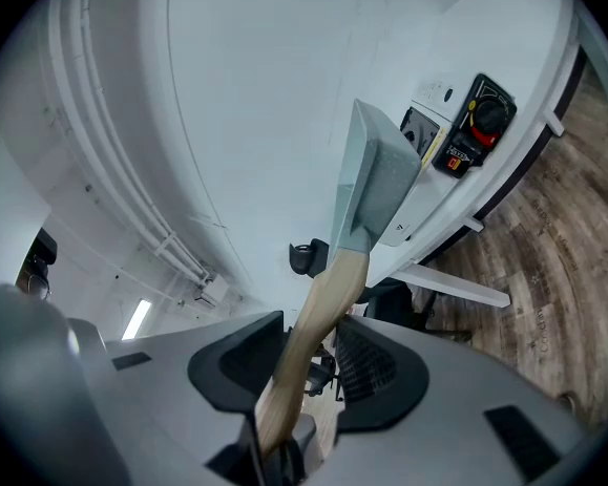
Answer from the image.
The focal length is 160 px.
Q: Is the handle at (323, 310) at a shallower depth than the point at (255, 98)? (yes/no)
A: Yes
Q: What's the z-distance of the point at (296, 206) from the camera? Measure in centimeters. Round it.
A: Roughly 115 cm
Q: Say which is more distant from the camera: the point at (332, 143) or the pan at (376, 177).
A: The point at (332, 143)
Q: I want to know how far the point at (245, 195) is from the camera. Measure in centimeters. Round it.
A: Roughly 122 cm
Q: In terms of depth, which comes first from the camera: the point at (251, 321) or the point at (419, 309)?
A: The point at (251, 321)
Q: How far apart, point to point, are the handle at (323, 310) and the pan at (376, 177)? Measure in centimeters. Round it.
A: Roughly 8 cm
